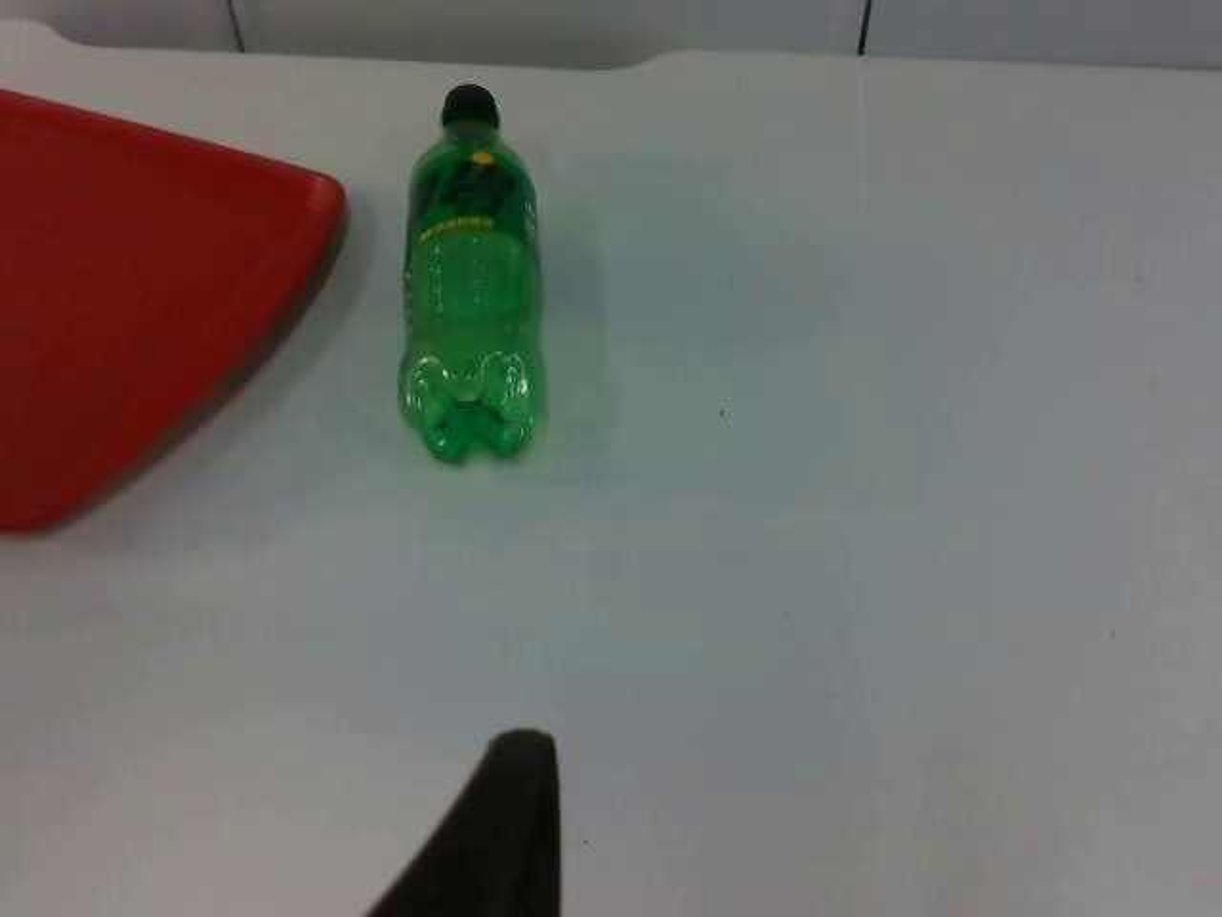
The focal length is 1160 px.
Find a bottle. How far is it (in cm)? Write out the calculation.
Pixel: (472, 363)
Opposite edges: (405, 274), (539, 274)
Apparent size = 539 - 405 = 134 px
Real size ≈ 6.0 cm
Distance from the camera = focal length · real size / apparent size = 1160 · 6.0 / 134 = 51.9 cm
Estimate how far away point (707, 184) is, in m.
0.65
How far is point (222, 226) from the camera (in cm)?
61.6
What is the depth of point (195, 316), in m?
0.57
